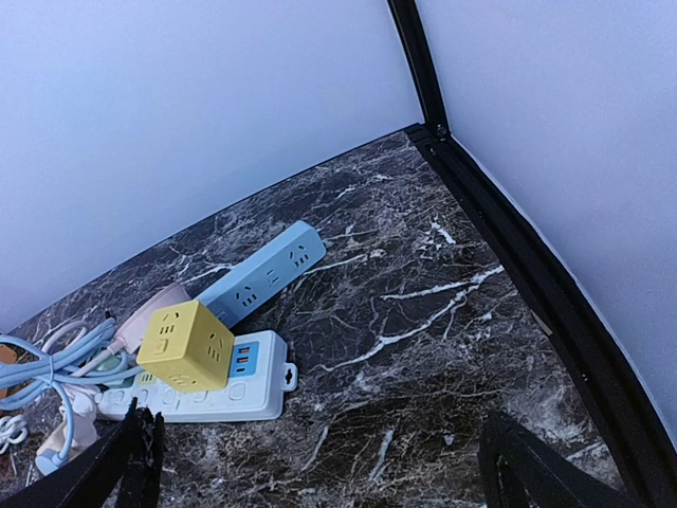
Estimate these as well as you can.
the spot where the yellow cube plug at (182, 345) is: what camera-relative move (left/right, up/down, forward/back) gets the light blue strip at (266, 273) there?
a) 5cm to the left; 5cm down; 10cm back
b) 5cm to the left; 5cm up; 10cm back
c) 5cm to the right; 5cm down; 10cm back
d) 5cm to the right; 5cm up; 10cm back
a) 5cm to the left; 5cm down; 10cm back
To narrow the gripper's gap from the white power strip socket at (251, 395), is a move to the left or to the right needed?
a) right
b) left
b) left
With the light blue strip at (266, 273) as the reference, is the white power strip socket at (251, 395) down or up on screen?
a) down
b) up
a) down
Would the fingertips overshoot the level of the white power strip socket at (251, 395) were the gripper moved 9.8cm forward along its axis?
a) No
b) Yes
a) No
